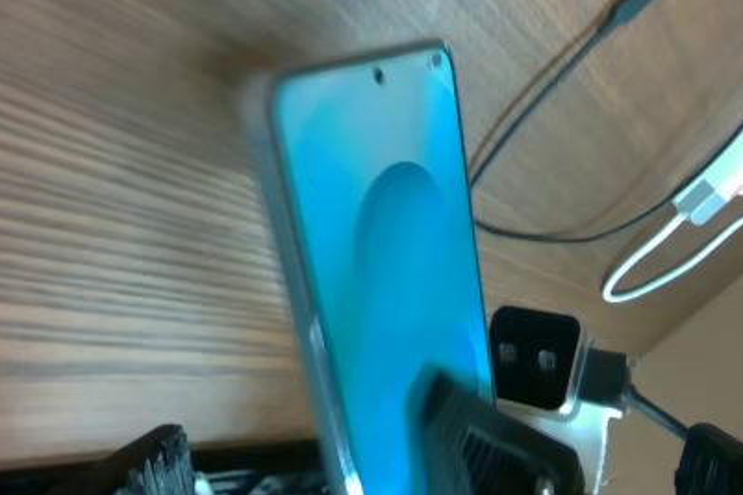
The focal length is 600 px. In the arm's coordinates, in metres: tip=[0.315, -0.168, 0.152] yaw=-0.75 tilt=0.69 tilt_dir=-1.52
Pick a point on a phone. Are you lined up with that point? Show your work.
Phone: at (354, 119)
Where the gripper would land if it went straight down: (323, 261)
Offset right in the image ~ 0.017 m
Offset up in the image ~ 0.014 m
Image right, in the arm's axes = (cos(yaw), sin(yaw)) = (cos(-0.75), sin(-0.75)) = (0.732, -0.682)
Image up, in the arm's axes = (-sin(yaw), cos(yaw)) = (0.682, 0.732)
Move = offset right * image right + offset up * image up = 0.017 * (0.732, -0.682) + 0.014 * (0.682, 0.732) = (0.022, -0.001) m
Goal = tip + move = (0.315, -0.168) + (0.022, -0.001) = (0.337, -0.169) m
Distance to move = sqrt(0.022**2 + (-0.001)**2) = 0.022 m
Lined up (within 0.02 m)? 0.022 >= 0.02, so no
